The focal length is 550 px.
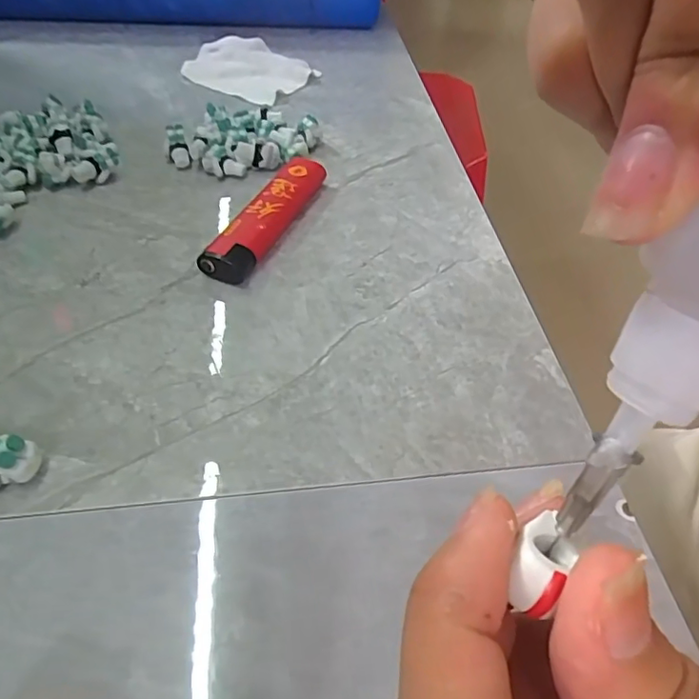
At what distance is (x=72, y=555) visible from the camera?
139 mm

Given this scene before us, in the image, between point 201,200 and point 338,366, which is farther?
point 201,200

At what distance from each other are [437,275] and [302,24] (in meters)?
0.26

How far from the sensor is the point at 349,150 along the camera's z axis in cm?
27.3

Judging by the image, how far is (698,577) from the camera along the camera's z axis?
23.8cm

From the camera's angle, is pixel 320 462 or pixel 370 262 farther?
pixel 370 262

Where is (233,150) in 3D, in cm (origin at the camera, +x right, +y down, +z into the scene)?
(-5.4, -9.2, 25.5)

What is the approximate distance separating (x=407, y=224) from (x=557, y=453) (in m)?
0.12

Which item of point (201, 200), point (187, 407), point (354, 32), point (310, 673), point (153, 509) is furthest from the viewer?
point (354, 32)

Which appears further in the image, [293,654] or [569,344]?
[569,344]

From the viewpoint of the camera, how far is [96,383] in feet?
0.57

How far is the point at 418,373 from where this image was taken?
0.600ft

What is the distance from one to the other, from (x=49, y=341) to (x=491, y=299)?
0.16m

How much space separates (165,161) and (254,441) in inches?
6.27

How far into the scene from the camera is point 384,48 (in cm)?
36.2

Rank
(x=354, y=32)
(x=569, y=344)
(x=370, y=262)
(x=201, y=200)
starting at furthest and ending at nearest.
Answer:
(x=569, y=344) > (x=354, y=32) > (x=201, y=200) > (x=370, y=262)

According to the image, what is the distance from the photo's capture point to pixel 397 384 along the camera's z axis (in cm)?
17.9

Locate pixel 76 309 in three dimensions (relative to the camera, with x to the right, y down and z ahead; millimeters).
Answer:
(-97, -14, 194)

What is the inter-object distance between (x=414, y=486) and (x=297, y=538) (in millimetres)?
36

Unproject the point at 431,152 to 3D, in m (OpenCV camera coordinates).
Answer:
(0.042, -0.100, 0.279)

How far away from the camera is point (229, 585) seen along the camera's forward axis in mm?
137

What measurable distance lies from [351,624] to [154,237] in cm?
16.4

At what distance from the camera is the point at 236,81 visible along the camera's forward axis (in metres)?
0.32
